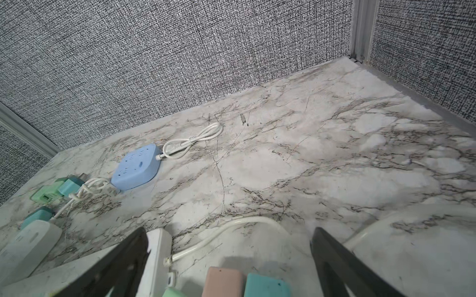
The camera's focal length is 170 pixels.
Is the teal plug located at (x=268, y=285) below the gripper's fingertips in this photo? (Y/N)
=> Y.
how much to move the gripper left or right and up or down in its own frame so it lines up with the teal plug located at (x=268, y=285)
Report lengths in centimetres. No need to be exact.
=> Move the gripper 3 centimetres to the right and 10 centimetres down.
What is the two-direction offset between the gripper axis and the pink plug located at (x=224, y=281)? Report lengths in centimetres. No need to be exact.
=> The alignment correction needed for the pink plug located at (x=224, y=281) in the gripper's frame is 1 centimetre to the left and 11 centimetres down.
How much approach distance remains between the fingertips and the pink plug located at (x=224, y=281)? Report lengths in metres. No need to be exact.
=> 0.03 metres in the pointing direction.
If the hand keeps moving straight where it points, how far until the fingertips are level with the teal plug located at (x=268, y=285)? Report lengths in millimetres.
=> 24 millimetres ahead.
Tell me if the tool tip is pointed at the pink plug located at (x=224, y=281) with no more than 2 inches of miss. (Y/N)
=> N
